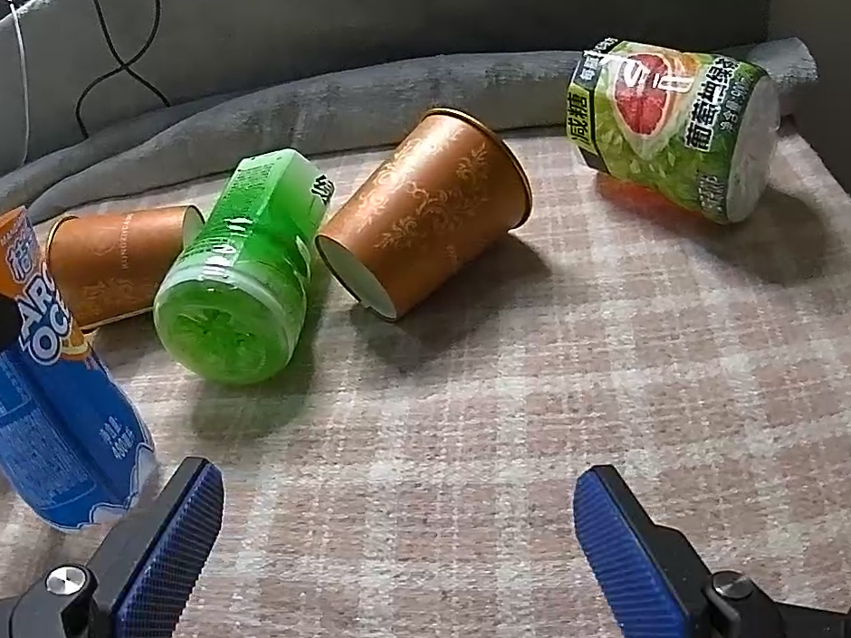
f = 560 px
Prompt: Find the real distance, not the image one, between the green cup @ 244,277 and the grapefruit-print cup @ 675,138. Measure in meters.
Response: 0.198 meters

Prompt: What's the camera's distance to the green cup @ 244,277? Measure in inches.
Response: 8.5 inches

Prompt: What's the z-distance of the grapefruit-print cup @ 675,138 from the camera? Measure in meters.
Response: 0.220 meters

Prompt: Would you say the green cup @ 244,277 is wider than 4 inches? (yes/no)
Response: no

